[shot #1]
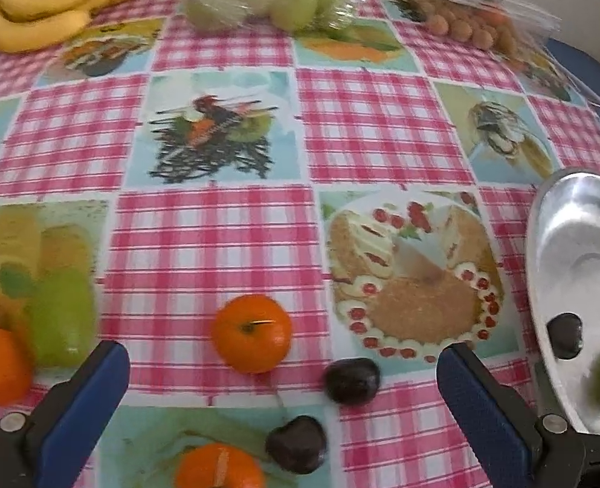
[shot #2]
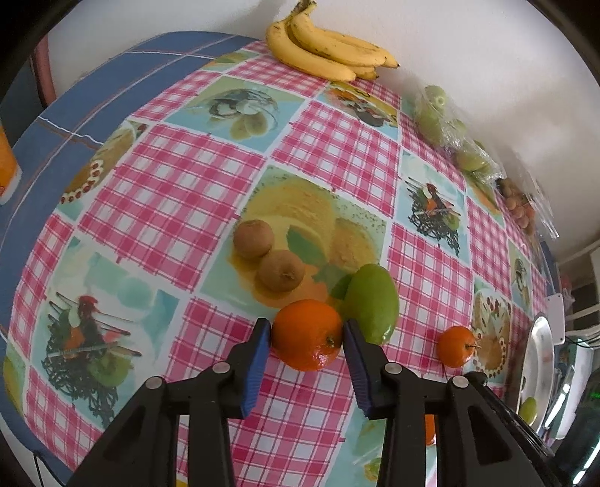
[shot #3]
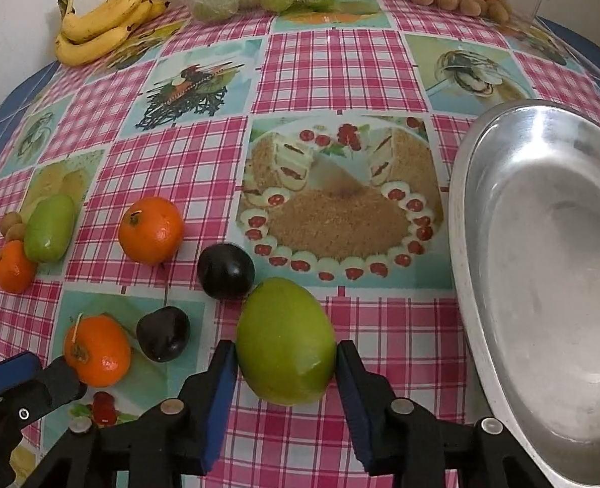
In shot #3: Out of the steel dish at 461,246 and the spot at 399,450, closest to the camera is the spot at 399,450.
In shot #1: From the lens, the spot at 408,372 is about 180 millimetres away.
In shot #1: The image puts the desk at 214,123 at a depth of 249 millimetres.
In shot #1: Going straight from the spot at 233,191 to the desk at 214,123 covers 64 millimetres.
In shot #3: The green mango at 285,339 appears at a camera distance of 102 millimetres.
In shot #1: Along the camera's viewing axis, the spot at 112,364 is 92 millimetres out.
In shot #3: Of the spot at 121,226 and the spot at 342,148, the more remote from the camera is the spot at 342,148.
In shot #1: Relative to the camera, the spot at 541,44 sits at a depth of 338 millimetres.
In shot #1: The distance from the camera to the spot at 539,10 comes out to 286 millimetres.
